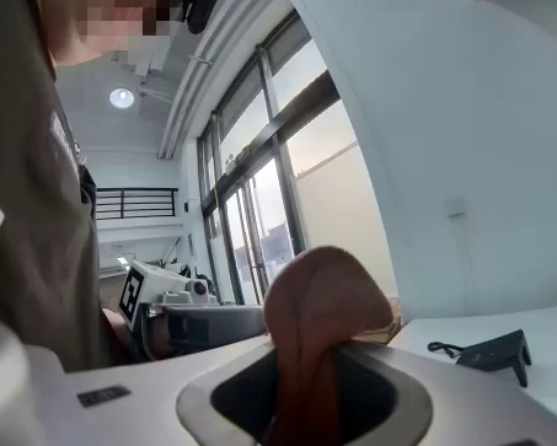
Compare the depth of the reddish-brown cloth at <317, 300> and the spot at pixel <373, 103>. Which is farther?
The spot at pixel <373, 103>.
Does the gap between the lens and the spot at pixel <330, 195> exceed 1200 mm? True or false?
True.
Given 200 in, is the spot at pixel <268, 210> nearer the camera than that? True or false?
True.
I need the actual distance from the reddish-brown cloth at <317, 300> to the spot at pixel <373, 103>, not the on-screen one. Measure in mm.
1246 mm.
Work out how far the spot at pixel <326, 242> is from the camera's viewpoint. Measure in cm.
159.7 cm.
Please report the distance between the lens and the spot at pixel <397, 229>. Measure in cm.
82.4 cm.
